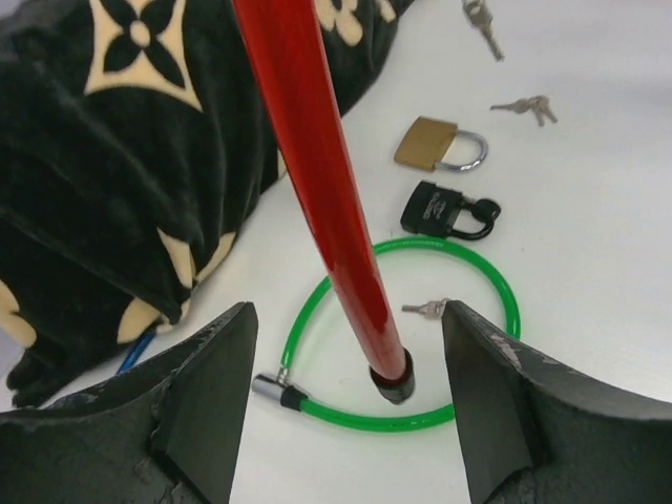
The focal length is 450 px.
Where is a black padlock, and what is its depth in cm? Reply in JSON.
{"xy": [436, 204], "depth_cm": 46.3}
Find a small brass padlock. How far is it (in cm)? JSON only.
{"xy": [427, 141], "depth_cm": 52.4}
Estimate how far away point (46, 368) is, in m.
0.52
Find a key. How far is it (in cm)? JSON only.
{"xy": [431, 310], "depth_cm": 43.4}
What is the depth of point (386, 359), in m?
0.14
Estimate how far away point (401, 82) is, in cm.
60.7
